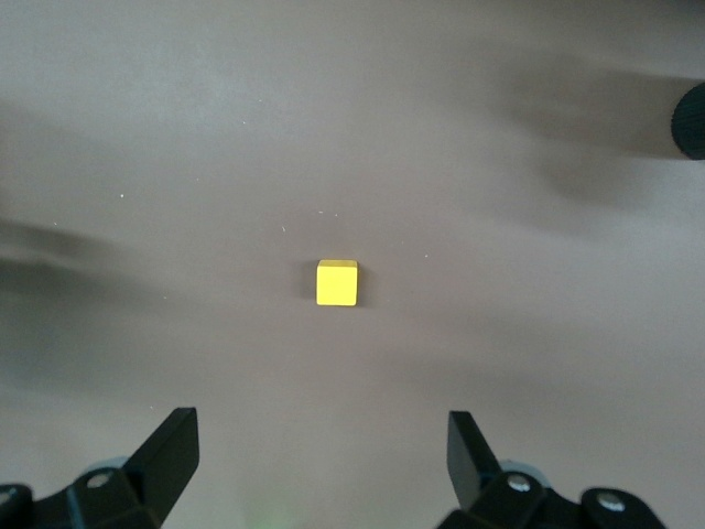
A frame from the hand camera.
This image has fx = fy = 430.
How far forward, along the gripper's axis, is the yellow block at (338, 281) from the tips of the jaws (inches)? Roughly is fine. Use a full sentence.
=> In the gripper's forward direction, the gap from the tips to the yellow block at (338, 281) measures 14 in.
